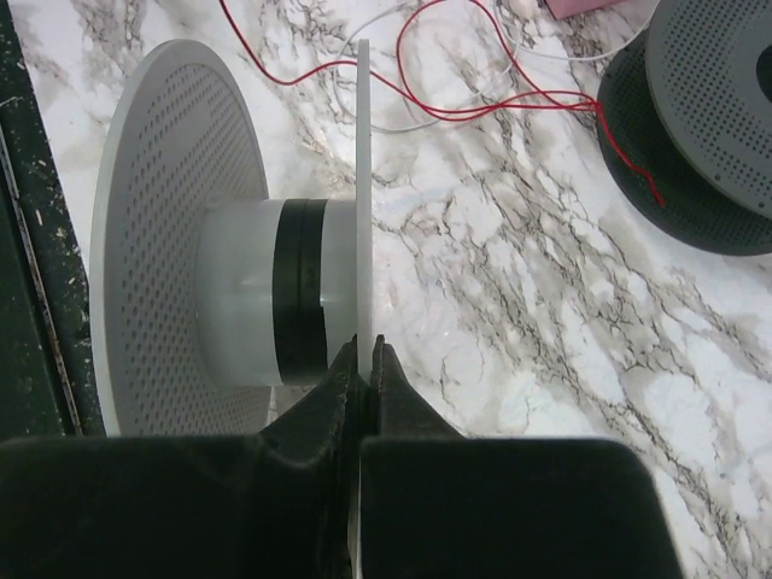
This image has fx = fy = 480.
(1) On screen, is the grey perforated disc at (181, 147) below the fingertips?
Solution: No
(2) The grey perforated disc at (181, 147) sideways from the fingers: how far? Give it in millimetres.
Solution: 63 millimetres left
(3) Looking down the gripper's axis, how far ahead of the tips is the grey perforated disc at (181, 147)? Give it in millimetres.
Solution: Around 58 millimetres
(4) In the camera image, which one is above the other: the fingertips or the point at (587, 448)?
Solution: The fingertips
